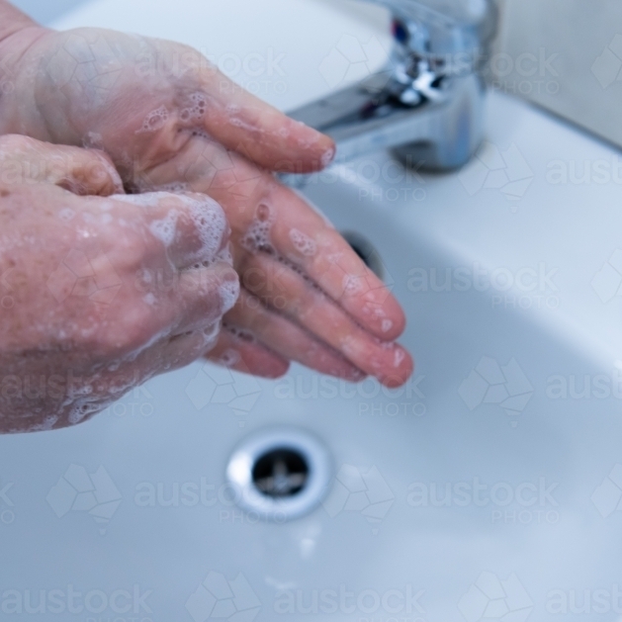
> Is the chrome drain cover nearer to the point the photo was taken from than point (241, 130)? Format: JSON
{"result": false}
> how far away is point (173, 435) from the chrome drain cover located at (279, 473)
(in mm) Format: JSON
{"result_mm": 70}
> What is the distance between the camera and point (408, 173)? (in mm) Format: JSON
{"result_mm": 719}
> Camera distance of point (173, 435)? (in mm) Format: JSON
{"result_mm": 766}
